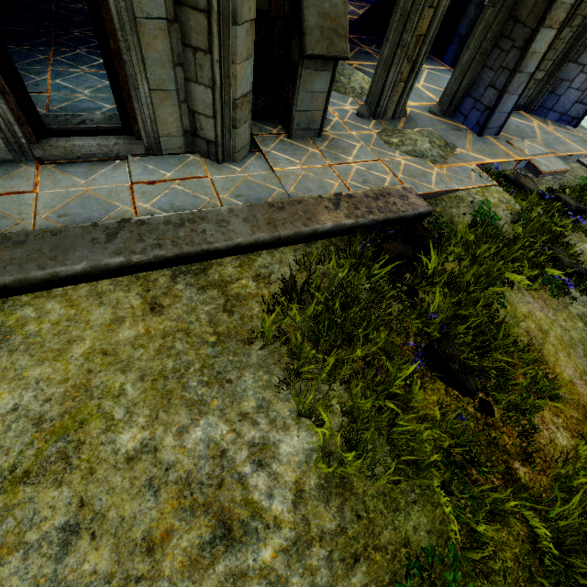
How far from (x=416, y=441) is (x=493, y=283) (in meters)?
3.05

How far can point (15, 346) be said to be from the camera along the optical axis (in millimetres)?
2686

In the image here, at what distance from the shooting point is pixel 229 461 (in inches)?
85.0

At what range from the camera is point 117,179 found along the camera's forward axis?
13.7 feet

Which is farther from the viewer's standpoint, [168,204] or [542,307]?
[542,307]

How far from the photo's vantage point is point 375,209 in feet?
14.8

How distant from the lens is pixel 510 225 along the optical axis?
5.29 metres

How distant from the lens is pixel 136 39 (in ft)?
11.4

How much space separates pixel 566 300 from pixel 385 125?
4.90 m

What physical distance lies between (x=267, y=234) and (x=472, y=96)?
6856mm

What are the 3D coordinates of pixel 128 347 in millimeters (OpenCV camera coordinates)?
(-1572, 512, 2803)

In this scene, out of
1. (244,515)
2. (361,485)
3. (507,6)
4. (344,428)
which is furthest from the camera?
(507,6)

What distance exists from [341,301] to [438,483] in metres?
1.83

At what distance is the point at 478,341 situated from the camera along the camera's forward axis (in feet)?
11.0

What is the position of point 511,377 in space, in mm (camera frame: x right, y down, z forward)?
(2393, 922, 3225)

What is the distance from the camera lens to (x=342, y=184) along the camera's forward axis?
16.2ft

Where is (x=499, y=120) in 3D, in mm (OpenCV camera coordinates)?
(4897, -4112, 6980)

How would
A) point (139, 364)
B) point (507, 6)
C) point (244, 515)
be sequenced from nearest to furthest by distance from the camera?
point (244, 515) < point (139, 364) < point (507, 6)

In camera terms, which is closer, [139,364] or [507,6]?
[139,364]

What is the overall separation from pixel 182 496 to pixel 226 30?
15.8 feet

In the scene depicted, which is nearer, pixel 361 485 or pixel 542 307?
pixel 361 485

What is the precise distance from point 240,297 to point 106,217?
2.02m

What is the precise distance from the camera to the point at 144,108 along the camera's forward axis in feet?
13.4
